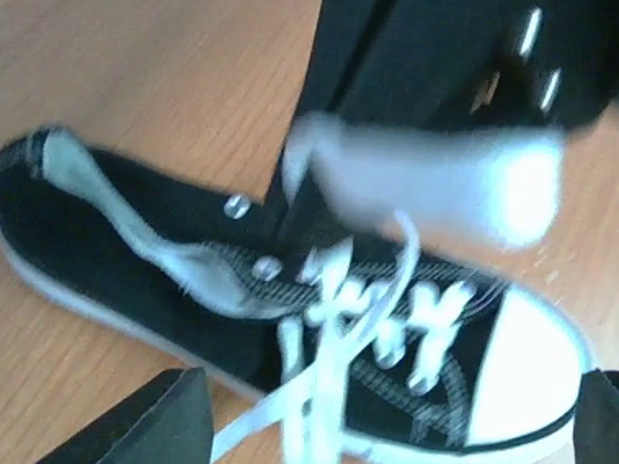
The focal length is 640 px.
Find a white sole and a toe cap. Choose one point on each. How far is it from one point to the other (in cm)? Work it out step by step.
White sole: at (386, 455), depth ≈ 25.1 cm
Toe cap: at (534, 363), depth ≈ 26.6 cm
Difference across the image ≈ 7.0 cm
Depth difference = 26.6 − 25.1 = 1.5 cm
Distance = √(difference across the image² + depth difference²) = √(7.0² + 1.5²) = 7.2 cm
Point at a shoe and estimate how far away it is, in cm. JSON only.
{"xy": [389, 355], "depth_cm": 25.4}
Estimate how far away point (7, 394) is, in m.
0.239
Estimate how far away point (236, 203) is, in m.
0.259
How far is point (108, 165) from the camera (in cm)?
24.4
